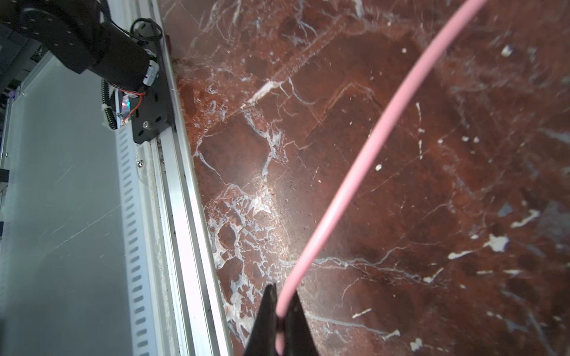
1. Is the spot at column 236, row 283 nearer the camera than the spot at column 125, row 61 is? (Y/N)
Y.
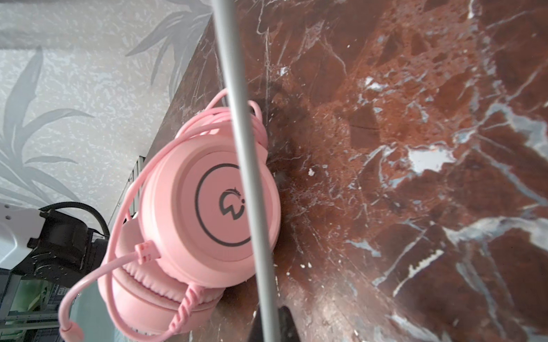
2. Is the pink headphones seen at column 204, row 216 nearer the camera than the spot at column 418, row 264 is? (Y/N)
N.
